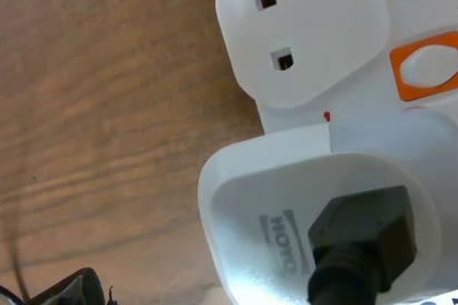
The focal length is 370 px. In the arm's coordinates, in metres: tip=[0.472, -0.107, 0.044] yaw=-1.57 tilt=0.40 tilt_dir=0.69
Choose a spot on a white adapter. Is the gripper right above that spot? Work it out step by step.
White adapter: at (253, 197)
Spot straight below the gripper: (272, 288)
Error right in the picture ≈ -0.002 m
Error up in the picture ≈ 0.026 m
Picture right, in the arm's axes = (cos(yaw), sin(yaw)) = (cos(-1.57), sin(-1.57)) = (0.001, -1.000)
Picture up, in the arm's axes = (-sin(yaw), cos(yaw)) = (1.000, 0.001)
Move = error right · picture right + error up · picture up = -0.002 · (0.001, -1.000) + 0.026 · (1.000, 0.001) = (0.026, 0.002) m
Target = tip + move = (0.472, -0.107) + (0.026, 0.002) = (0.498, -0.105) m
Distance to move = √(0.026² + 0.002²) = 0.026 m
Lined up (within 0.02 m)? 0.026 ≥ 0.02, so no
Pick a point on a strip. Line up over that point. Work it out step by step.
Strip: at (299, 22)
Spot straight below the gripper: (272, 288)
Error right in the picture ≈ 0.002 m
Error up in the picture ≈ 0.071 m
Picture right, in the arm's axes = (cos(yaw), sin(yaw)) = (cos(-1.57), sin(-1.57)) = (0.001, -1.000)
Picture up, in the arm's axes = (-sin(yaw), cos(yaw)) = (1.000, 0.001)
Move = error right · picture right + error up · picture up = 0.002 · (0.001, -1.000) + 0.071 · (1.000, 0.001) = (0.071, -0.002) m
Target = tip + move = (0.472, -0.107) + (0.071, -0.002) = (0.543, -0.109) m
Distance to move = √(0.071² + (-0.002)²) = 0.071 m
Lined up before the move (within 0.02 m)? 0.071 ≥ 0.02, so no
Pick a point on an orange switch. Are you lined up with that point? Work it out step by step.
Orange switch: at (430, 65)
Spot straight below the gripper: (272, 288)
Error right in the picture ≈ 0.039 m
Error up in the picture ≈ 0.059 m
Picture right, in the arm's axes = (cos(yaw), sin(yaw)) = (cos(-1.57), sin(-1.57)) = (0.001, -1.000)
Picture up, in the arm's axes = (-sin(yaw), cos(yaw)) = (1.000, 0.001)
Move = error right · picture right + error up · picture up = 0.039 · (0.001, -1.000) + 0.059 · (1.000, 0.001) = (0.059, -0.039) m
Target = tip + move = (0.472, -0.107) + (0.059, -0.039) = (0.531, -0.146) m
Distance to move = √(0.059² + (-0.039)²) = 0.071 m
Lined up (within 0.02 m)? 0.071 ≥ 0.02, so no
